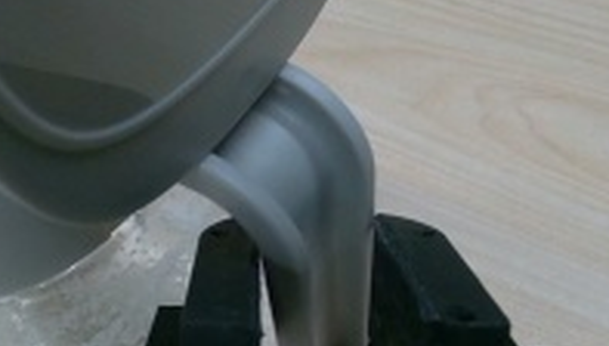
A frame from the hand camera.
Operator: From this vantage point, how far off is the spot at (502,270)?
Robot: Somewhere near 0.180 m.
Operator: Depth check: is the spot at (588,81) in front of the spot at (551,257) from the camera's point of view?
Robot: No
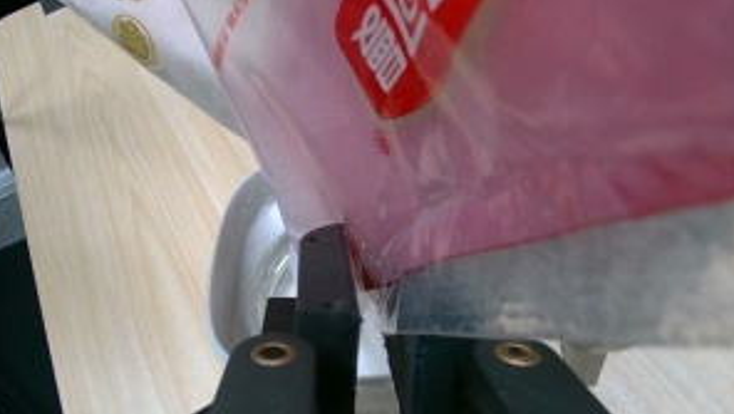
Operator: From this vantage point, how far off is the spot at (68,85)?
Robot: Somewhere near 0.395 m.
Operator: Depth check: is the spot at (172,122) in front of the spot at (154,390) from the camera's point of view?
Robot: No
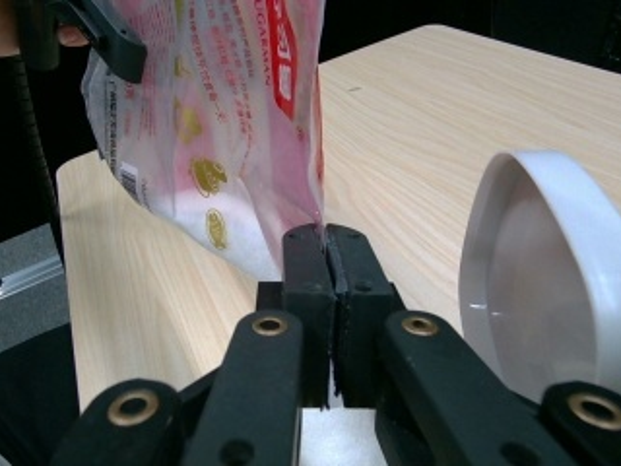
Operator: From this vantage point, how far off is the spot at (98,32)?
Robot: Somewhere near 0.186 m.
Operator: Depth check: is the spot at (158,65) in front of the spot at (371,138) from the camera's point of view?
Robot: Yes
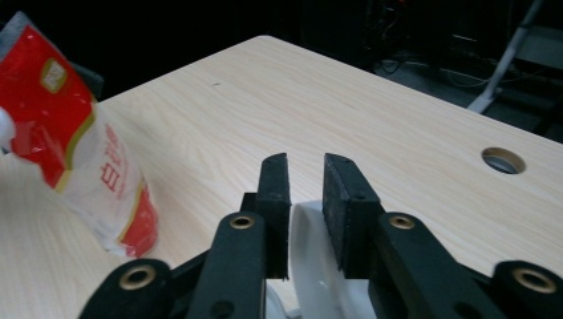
Operator: From this vantage point, how far off is the spot at (167,238)?
Robot: Somewhere near 0.307 m.
Operator: Depth check: is the spot at (511,112) in front of the spot at (41,186) from the camera's point of view?
Robot: No
